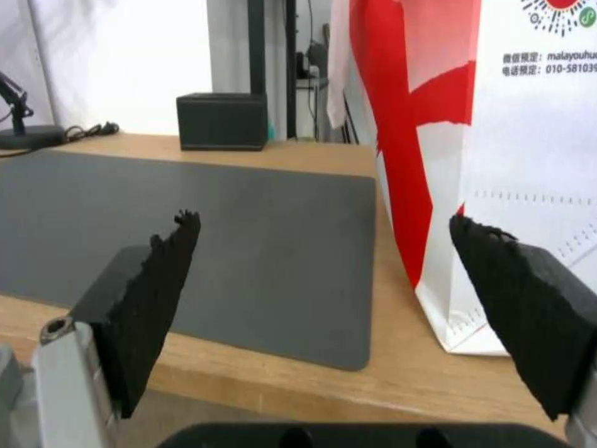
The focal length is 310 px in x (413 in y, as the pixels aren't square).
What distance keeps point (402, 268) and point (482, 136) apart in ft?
0.397

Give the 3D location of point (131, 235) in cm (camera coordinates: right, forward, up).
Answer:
(-19.2, 35.5, -0.9)

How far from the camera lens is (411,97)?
213 millimetres

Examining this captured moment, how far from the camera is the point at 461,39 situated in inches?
7.06

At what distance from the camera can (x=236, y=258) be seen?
299 mm

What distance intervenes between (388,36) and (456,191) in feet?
0.331

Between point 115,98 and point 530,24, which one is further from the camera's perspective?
point 115,98

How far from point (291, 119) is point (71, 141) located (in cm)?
93.9

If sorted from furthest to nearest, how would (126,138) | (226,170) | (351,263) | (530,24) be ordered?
(126,138)
(226,170)
(351,263)
(530,24)

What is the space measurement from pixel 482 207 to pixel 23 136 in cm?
100.0

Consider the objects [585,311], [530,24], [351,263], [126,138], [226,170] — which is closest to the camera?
[585,311]

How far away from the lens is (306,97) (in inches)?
79.10

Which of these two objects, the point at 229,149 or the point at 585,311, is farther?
the point at 229,149

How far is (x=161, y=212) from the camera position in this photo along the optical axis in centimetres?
40.9

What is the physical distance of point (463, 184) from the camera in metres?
0.192

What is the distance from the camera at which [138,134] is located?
928 mm

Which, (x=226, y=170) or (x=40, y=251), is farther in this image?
(x=226, y=170)

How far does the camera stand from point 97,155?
2.252 ft

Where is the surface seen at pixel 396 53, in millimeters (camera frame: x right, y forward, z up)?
(71, 222, 93)

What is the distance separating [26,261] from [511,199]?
1.404 ft

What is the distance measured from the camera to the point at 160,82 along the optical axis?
2.900 feet

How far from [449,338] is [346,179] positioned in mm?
330

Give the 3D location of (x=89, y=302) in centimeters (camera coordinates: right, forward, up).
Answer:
(-5.7, 8.3, -1.6)
